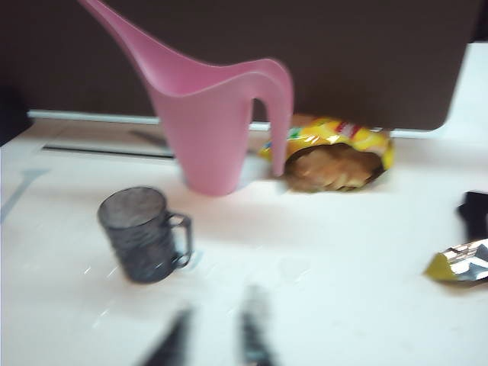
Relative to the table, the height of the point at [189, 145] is 101 mm.
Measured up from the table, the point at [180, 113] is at 155 mm.
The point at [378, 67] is 145 mm above the table.
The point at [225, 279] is 0 mm above the table.
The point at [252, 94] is 177 mm above the table.
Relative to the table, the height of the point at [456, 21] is 217 mm.
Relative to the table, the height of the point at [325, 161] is 31 mm.
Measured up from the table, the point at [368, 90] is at 104 mm.
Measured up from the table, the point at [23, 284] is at 0 mm.
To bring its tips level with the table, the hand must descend 261 mm.
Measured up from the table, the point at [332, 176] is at 16 mm.
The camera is 347 mm above the table.
